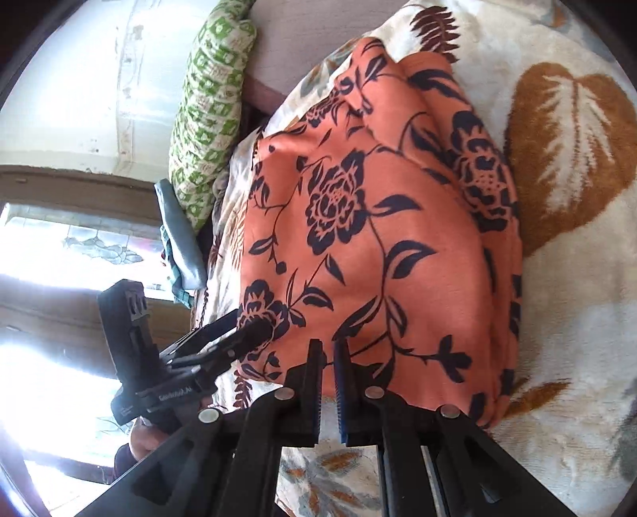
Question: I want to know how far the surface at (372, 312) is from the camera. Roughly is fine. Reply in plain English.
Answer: From the lens, the surface at (372, 312) is about 13 cm away.

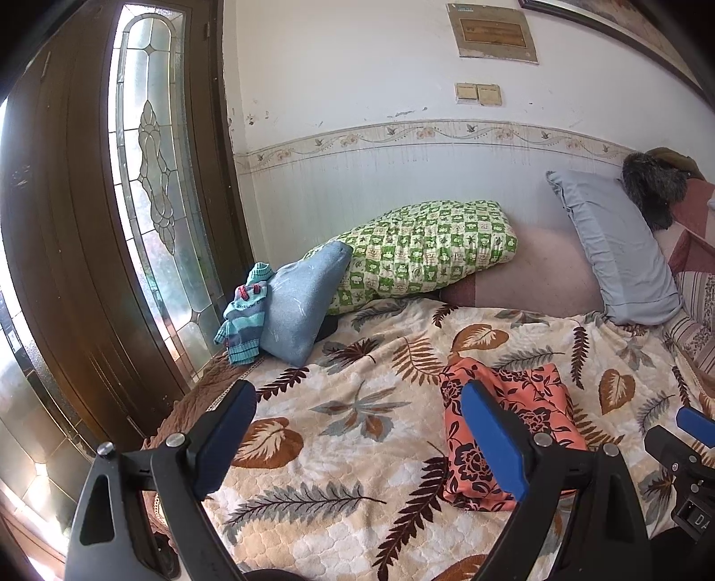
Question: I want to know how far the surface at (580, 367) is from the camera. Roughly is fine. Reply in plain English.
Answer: From the lens, the surface at (580, 367) is about 47 cm away.

